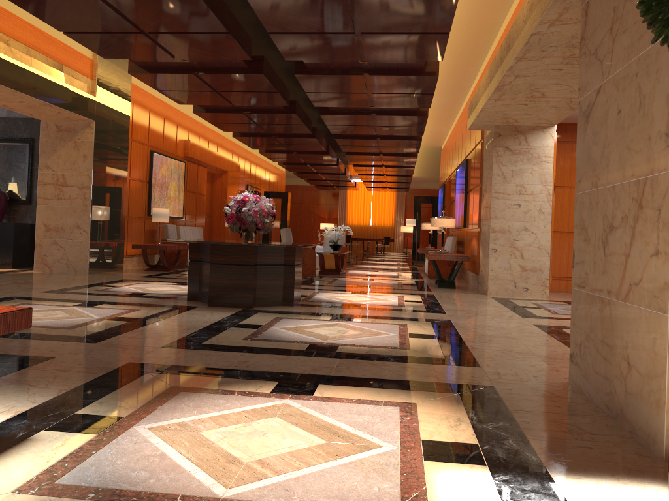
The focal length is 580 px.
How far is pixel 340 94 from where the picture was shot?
9.94 metres

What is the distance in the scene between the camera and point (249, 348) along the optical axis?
4317 millimetres

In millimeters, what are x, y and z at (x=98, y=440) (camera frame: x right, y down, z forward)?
(-958, 869, 2354)

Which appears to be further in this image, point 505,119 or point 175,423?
point 505,119

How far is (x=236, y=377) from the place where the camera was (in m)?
3.46

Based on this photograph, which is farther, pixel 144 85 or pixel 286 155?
pixel 286 155

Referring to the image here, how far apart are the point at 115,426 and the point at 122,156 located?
969 cm

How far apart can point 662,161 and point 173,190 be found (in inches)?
501

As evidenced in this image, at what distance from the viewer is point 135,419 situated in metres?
2.63

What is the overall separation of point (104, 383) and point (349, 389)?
1357 mm

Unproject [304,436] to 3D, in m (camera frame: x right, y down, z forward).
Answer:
(-0.13, 0.90, 2.49)

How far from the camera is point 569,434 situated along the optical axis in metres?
2.66

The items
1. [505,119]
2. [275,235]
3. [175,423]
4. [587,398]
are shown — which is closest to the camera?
[175,423]

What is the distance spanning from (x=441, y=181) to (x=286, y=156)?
5279mm

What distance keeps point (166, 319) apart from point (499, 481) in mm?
4058

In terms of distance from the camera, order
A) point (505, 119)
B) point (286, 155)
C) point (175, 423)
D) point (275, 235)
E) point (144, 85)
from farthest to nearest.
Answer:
1. point (275, 235)
2. point (286, 155)
3. point (144, 85)
4. point (505, 119)
5. point (175, 423)

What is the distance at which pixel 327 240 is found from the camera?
1457cm

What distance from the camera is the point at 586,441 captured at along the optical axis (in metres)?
2.56

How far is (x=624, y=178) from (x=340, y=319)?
142 inches

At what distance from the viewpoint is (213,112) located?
11.9 metres

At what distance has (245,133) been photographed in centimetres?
1477

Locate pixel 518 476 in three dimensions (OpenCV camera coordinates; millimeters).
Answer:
(685, 930, 2157)

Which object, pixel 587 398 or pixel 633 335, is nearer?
pixel 633 335
